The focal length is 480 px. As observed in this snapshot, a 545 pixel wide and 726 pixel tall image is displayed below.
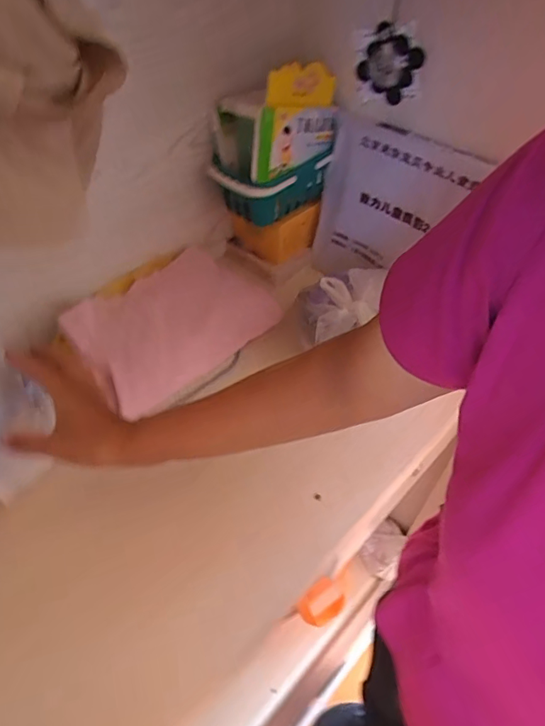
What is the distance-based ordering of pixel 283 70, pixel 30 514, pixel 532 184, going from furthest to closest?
pixel 283 70
pixel 30 514
pixel 532 184

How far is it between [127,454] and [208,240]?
455mm

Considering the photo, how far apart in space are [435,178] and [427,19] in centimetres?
19.1

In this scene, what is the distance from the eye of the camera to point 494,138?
58.6cm

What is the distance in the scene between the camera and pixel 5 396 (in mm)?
511

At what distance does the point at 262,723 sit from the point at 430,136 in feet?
3.864

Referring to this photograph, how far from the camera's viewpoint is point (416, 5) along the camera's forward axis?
480mm

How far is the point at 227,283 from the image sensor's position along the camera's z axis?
779mm

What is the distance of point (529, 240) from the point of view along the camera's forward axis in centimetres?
23.1

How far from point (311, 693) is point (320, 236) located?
1004mm

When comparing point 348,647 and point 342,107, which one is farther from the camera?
point 348,647

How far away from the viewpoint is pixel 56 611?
0.534 metres

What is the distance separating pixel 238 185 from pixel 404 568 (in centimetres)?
52.3

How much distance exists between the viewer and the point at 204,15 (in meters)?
0.527

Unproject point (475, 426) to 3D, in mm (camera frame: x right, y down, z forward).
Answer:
(123, 38, 289)

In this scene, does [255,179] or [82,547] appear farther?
[255,179]

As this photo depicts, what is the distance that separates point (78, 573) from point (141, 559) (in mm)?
71

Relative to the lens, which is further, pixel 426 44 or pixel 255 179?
pixel 255 179

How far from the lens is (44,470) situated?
0.535m

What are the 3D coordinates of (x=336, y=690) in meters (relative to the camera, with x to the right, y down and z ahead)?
(0.147, 0.756, 1.102)

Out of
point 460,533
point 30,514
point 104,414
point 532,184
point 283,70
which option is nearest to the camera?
point 532,184

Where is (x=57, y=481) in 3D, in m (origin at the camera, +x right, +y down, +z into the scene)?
(-0.245, 0.135, 0.544)

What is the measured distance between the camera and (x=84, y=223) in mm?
489
